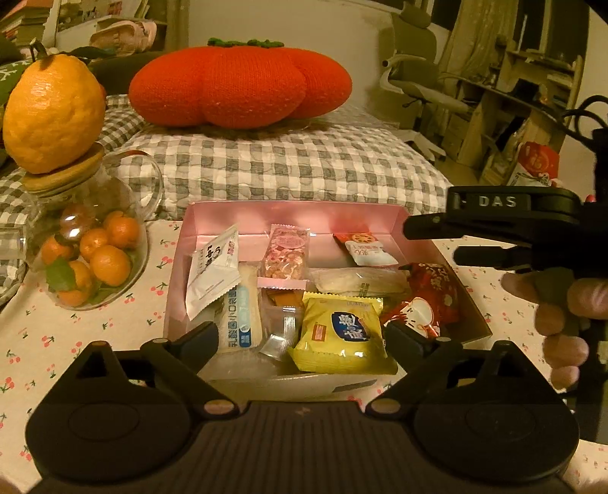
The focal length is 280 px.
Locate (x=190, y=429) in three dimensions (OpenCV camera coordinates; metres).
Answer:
(-0.024, 0.037, 0.049)

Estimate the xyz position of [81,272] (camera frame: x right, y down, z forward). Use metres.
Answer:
(-0.194, 0.013, 0.194)

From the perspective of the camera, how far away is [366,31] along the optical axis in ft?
5.067

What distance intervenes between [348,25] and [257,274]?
84.72 inches

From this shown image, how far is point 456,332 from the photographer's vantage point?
229 mm

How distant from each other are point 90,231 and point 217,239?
0.410ft

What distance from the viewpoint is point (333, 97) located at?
36.0cm

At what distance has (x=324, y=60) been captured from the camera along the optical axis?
0.354 metres

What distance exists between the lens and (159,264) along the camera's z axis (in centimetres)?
26.2

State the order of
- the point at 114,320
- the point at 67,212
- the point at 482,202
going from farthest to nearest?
the point at 114,320 → the point at 67,212 → the point at 482,202

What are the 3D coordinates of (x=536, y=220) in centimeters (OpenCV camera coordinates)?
(12.8, -2.0, 11.3)

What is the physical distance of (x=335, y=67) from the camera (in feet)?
1.182

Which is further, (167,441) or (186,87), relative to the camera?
(186,87)

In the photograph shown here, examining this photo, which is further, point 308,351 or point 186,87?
point 186,87

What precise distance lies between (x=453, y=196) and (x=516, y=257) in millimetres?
113

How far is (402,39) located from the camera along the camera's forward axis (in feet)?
4.485

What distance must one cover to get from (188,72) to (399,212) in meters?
0.317

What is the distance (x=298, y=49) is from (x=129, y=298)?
414 mm

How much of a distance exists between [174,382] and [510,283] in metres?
0.427

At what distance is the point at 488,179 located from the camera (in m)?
1.605

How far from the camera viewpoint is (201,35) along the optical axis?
4.751 ft

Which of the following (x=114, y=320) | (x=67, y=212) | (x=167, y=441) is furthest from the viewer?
(x=114, y=320)

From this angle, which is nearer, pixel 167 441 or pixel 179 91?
pixel 167 441
